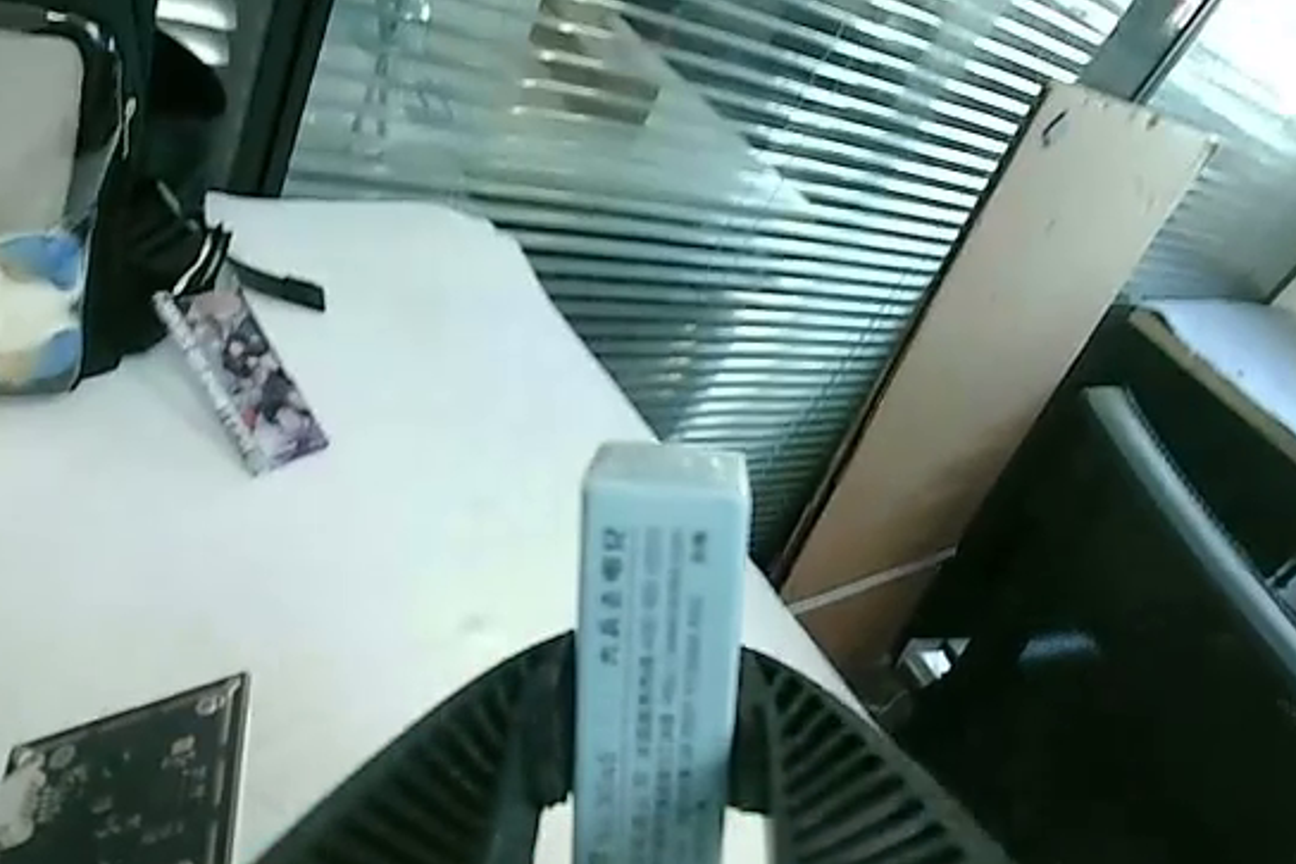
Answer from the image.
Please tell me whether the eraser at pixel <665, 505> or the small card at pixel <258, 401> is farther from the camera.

small card

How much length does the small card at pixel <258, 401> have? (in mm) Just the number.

106

